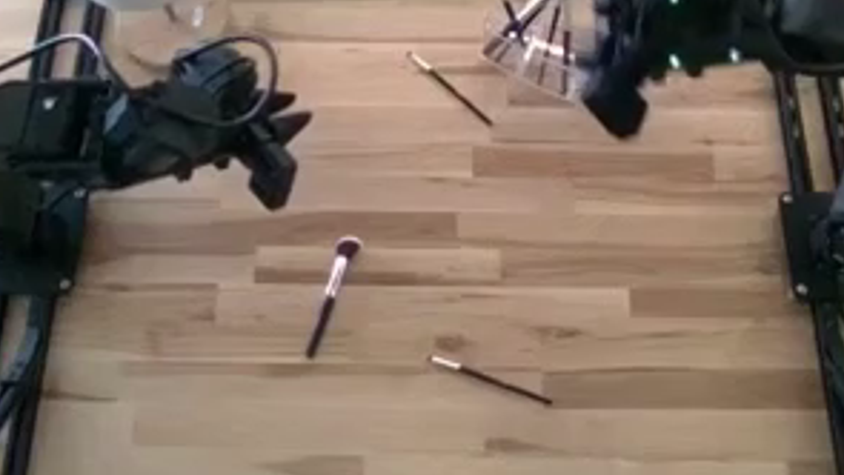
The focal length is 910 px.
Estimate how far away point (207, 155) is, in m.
0.796
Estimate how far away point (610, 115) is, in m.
0.817
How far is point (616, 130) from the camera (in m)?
0.829
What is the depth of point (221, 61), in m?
0.771
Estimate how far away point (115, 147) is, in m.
0.717
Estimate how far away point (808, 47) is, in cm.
71.4
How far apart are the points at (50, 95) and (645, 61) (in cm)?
51.5
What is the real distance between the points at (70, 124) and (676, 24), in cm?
51.9
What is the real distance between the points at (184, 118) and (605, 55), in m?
0.396
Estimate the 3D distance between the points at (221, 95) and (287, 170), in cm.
8.4
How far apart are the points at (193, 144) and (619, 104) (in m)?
0.374
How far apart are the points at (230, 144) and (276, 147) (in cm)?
4.7
